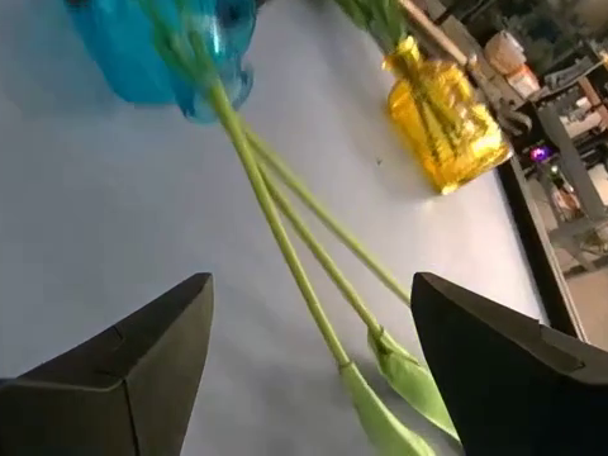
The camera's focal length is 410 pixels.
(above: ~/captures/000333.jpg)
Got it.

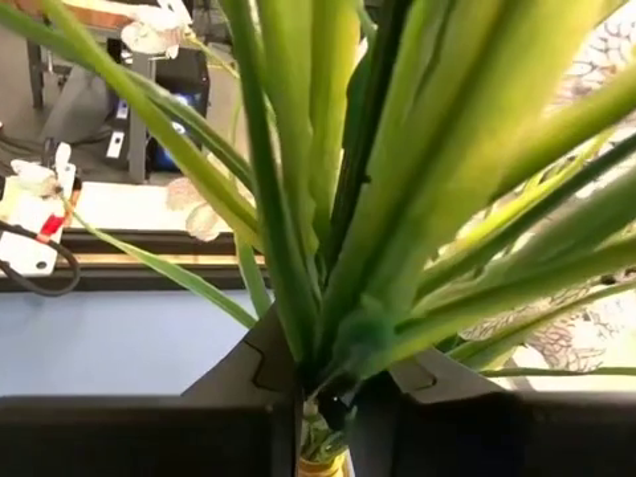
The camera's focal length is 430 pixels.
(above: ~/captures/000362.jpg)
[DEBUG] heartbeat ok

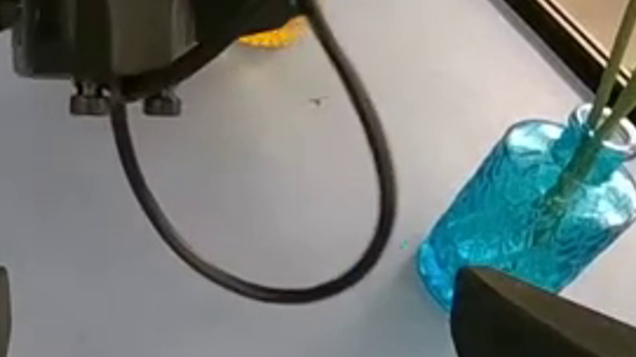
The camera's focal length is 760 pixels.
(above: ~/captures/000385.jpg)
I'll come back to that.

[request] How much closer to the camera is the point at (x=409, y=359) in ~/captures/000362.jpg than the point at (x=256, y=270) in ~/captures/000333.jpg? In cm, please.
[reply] 11.5 cm
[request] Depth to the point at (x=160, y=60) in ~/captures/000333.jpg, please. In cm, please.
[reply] 14.6 cm
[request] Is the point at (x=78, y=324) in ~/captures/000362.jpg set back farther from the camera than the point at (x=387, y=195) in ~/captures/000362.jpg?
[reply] yes
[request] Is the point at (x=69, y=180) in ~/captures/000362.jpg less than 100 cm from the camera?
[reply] yes
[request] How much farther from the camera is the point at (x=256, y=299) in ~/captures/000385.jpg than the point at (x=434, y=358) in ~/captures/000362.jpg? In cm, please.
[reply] 27.1 cm
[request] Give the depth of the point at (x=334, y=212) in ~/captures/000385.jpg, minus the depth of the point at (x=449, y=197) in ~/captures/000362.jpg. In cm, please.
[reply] 32.9 cm
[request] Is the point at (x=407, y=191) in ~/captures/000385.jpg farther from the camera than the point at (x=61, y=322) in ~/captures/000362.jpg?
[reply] yes
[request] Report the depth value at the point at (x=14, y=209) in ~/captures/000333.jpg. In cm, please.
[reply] 12.8 cm
